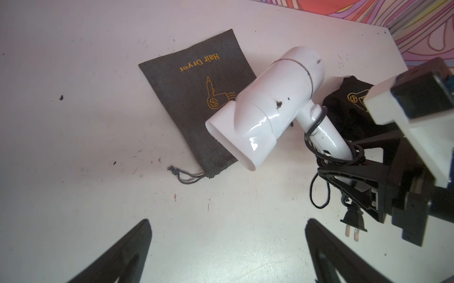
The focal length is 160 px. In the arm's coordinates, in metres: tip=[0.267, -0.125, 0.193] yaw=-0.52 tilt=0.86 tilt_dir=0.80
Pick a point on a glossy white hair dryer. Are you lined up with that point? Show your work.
Glossy white hair dryer: at (248, 125)
Spot straight below the gripper: (197, 211)
Gap right in the image: about 0.030 m
Gap up in the image: about 0.080 m
Image right, in the arm's axes = (cos(yaw), sin(yaw)) = (cos(-0.52), sin(-0.52)) = (0.868, -0.497)
Image up, in the arm's axes = (-sin(yaw), cos(yaw)) = (0.497, 0.868)
Move = gap right * image right + gap up * image up = 0.030 * (0.868, -0.497) + 0.080 * (0.497, 0.868) = (0.066, 0.055) m
Target = tip + move = (0.267, -0.125) + (0.066, 0.055) = (0.333, -0.070) m
Length of the move = sqrt(0.066^2 + 0.055^2) = 0.086 m
Lined up (within 0.02 m)? 0.086 >= 0.02, so no
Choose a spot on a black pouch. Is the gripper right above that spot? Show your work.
Black pouch: at (197, 78)
Spot straight below the gripper: (197, 211)
Gap right in the image: about -0.014 m
Gap up in the image: about 0.226 m
Image right, in the arm's axes = (cos(yaw), sin(yaw)) = (cos(-0.52), sin(-0.52)) = (0.868, -0.497)
Image up, in the arm's axes = (-sin(yaw), cos(yaw)) = (0.497, 0.868)
Move = gap right * image right + gap up * image up = -0.014 * (0.868, -0.497) + 0.226 * (0.497, 0.868) = (0.100, 0.203) m
Target = tip + move = (0.267, -0.125) + (0.100, 0.203) = (0.367, 0.078) m
Length of the move = sqrt(0.100^2 + 0.203^2) = 0.226 m
Lined up (within 0.02 m)? 0.226 >= 0.02, so no
